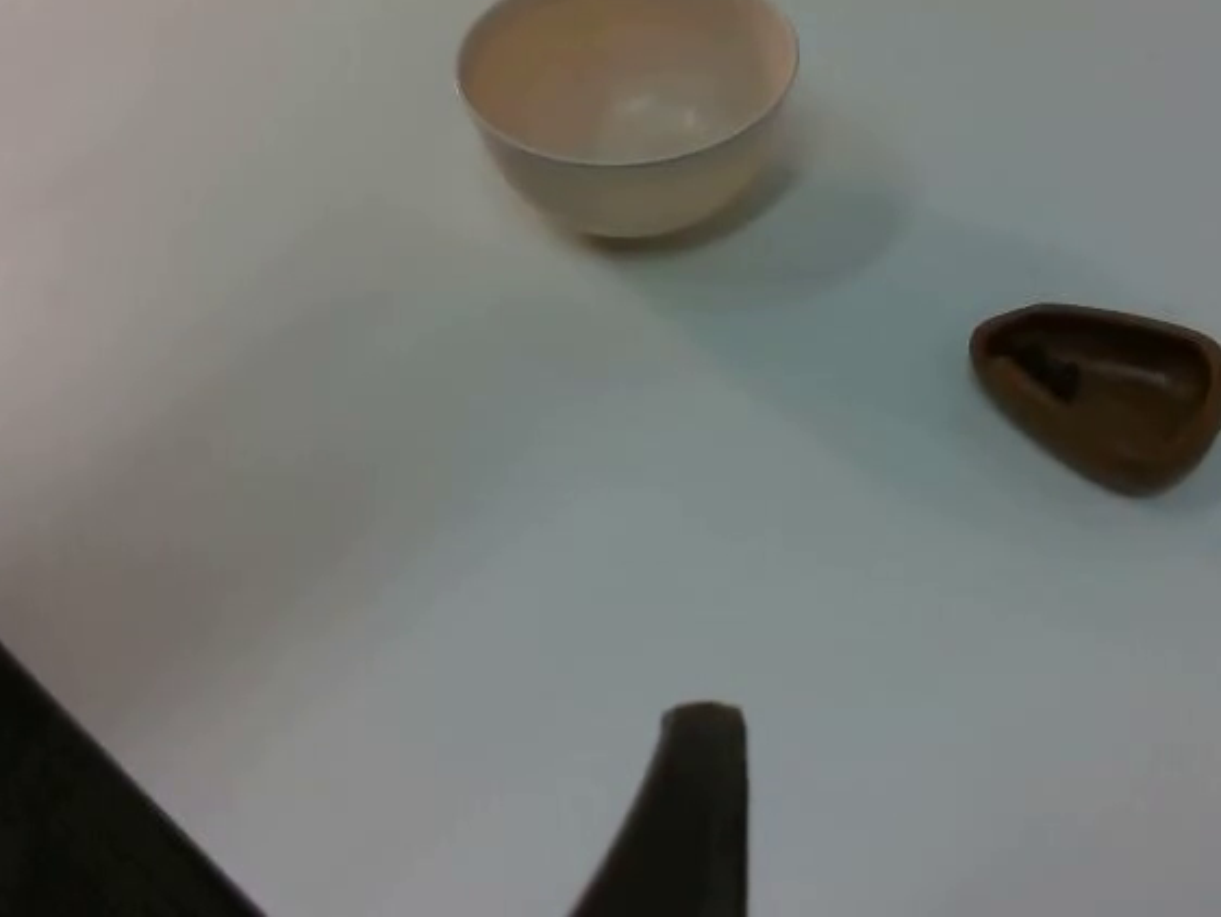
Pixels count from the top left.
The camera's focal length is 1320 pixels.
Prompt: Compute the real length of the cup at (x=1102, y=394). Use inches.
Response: About 3.7 in

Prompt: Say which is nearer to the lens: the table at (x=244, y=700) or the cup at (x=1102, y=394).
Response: The table

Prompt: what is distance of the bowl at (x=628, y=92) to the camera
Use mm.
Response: About 630 mm

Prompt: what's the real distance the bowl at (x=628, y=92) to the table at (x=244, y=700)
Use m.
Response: About 0.337 m

